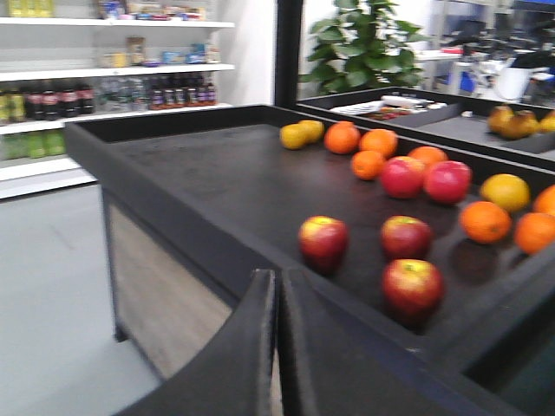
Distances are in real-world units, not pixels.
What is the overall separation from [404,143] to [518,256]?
1.716ft

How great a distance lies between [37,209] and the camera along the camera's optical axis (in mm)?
2441

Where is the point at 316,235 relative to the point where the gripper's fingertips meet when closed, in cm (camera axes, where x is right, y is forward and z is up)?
(5.7, 49.5, -2.8)

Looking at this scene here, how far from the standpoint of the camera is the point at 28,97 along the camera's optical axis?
2614mm

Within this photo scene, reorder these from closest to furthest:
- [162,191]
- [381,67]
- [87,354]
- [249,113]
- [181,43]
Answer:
[162,191]
[87,354]
[249,113]
[381,67]
[181,43]

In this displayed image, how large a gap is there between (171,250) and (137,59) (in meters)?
2.475

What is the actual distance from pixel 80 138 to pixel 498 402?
1.054m

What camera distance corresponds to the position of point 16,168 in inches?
103.46

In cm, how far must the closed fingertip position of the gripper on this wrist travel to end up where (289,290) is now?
2.0

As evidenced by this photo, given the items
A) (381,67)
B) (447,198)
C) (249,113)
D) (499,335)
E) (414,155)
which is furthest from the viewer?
(381,67)

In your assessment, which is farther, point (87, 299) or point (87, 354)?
point (87, 299)

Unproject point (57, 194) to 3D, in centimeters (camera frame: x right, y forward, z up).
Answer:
(-134.0, 265.3, 0.4)

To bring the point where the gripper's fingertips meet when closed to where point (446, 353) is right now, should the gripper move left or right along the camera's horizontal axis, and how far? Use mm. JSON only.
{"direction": "right", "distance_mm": 156}

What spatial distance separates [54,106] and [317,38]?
1.791 metres

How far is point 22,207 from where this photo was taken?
8.071 ft

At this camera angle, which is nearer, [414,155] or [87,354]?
[414,155]

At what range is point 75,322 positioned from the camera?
153.4cm

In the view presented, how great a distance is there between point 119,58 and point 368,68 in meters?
1.636

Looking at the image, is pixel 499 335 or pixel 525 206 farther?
pixel 525 206

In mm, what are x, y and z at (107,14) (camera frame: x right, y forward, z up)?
(-1063, 2735, 1148)

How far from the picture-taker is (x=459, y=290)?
2.020 feet

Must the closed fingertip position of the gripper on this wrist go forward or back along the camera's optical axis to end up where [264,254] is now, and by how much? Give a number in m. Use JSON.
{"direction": "forward", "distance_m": 0.437}

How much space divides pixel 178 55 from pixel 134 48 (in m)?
0.335

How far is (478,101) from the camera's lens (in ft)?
5.862

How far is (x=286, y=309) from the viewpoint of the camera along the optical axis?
96mm

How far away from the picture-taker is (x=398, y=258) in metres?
0.634

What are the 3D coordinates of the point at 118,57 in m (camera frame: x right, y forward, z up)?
(-1.041, 2.852, 0.912)
